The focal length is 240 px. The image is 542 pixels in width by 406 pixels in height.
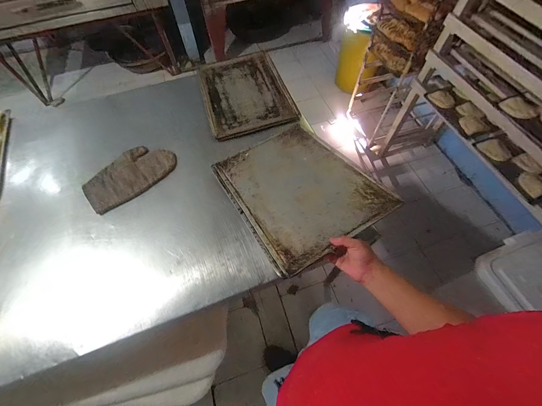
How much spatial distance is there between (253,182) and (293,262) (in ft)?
0.91

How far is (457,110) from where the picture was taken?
3.899 ft

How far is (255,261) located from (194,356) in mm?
467

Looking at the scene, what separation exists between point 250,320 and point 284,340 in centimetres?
21.7

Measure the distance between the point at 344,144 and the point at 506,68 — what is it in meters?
1.07

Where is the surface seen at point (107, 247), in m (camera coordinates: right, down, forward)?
(-0.484, 0.131, 0.705)

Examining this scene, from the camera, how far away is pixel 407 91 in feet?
4.77

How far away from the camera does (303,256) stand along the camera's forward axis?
52.7 cm

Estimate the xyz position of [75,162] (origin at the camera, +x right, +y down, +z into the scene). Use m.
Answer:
(-0.702, -0.144, 0.852)

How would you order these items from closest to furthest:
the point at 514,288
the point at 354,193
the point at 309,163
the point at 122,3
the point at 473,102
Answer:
the point at 354,193, the point at 309,163, the point at 514,288, the point at 473,102, the point at 122,3

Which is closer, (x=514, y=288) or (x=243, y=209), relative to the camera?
(x=243, y=209)

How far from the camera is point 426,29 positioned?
118.6 cm

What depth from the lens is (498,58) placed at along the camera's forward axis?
1003 mm

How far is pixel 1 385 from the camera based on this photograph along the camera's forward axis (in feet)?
1.81

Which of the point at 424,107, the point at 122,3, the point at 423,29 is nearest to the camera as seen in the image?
the point at 423,29

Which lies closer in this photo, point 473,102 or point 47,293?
point 47,293

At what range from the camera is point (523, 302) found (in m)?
0.84

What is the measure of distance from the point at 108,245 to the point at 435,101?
5.318 ft

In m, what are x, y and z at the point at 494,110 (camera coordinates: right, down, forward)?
(0.931, -0.386, 0.990)

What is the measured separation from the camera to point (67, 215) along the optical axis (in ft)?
2.45

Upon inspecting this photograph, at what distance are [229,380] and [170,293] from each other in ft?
2.91

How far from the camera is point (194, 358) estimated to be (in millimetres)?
823

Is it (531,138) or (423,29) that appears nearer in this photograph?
(531,138)
